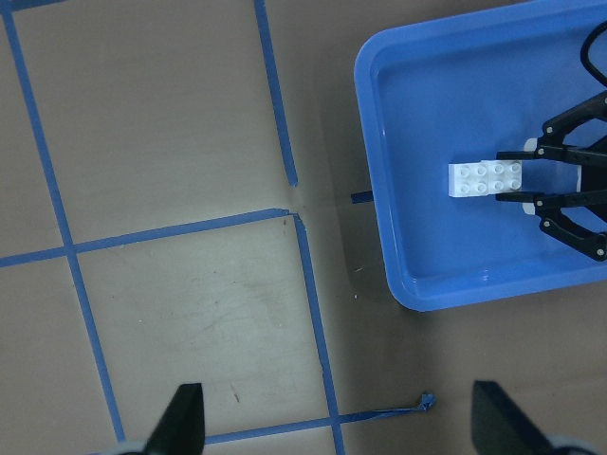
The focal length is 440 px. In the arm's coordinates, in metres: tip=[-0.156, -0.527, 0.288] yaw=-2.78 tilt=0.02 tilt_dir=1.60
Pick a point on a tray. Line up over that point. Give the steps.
Tray: at (375, 171)
Spot straight below the gripper: (321, 248)
Error right in the picture ≈ 0.050 m
Error up in the picture ≈ 0.077 m
Picture right, in the arm's axes = (cos(yaw), sin(yaw)) = (cos(-2.78), sin(-2.78)) = (-0.935, -0.354)
Picture up, in the arm's axes = (-sin(yaw), cos(yaw)) = (0.354, -0.935)
Move = error right × picture right + error up × picture up = 0.050 × (-0.935, -0.354) + 0.077 × (0.354, -0.935) = (-0.019, -0.090) m
Goal = tip + move = (-0.156, -0.527) + (-0.019, -0.090) = (-0.175, -0.617) m
Distance to move = √((-0.019)² + (-0.090)²) = 0.092 m
Lined up before moving (within 0.02 m)? 0.092 ≥ 0.02, so no
